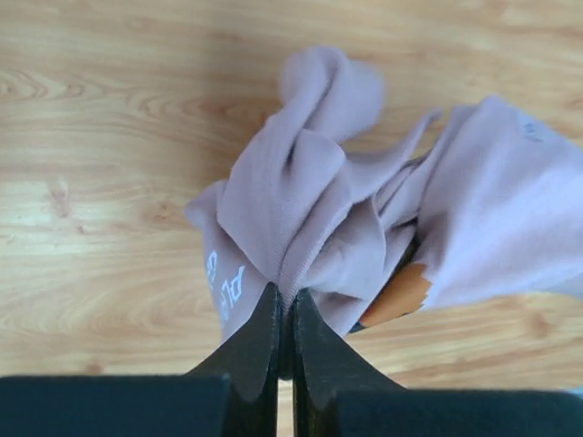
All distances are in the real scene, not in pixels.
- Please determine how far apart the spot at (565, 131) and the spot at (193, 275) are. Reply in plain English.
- It's about 0.512 metres.
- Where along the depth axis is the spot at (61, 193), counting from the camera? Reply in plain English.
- I'd estimate 0.395 metres.
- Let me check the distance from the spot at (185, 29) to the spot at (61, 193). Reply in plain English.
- That's roughly 0.188 metres.
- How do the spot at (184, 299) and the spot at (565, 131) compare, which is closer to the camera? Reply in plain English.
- The spot at (184, 299) is nearer the lens.
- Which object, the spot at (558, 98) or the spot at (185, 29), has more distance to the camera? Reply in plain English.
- Farther: the spot at (558, 98)
